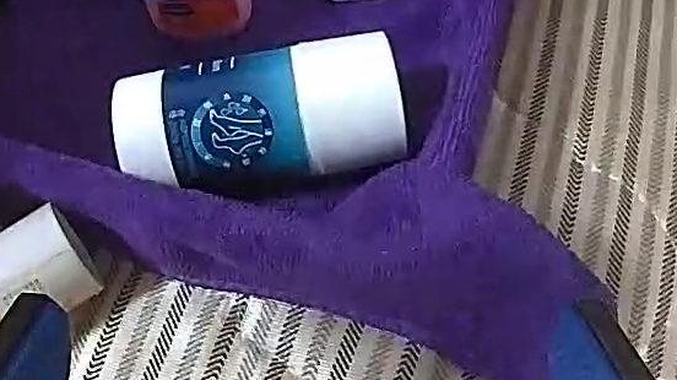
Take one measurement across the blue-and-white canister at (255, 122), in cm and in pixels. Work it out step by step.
Actual span ≈ 7.4 cm
Endpoints: (117, 147), (402, 97)
Apparent span = √((402 - 117)² + (147 - 97)²) = 289 px
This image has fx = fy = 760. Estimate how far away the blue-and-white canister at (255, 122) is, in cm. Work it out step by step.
Depth = focal length · actual span / apparent span = 760 · 7.4 / 289 = 19.5 cm
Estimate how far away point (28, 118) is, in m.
0.237
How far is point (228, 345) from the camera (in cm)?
19.2
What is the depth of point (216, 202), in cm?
17.5
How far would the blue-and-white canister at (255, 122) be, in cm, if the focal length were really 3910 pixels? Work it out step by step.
Depth = focal length · actual span / apparent span = 3910 · 7.4 / 289 = 100.1 cm
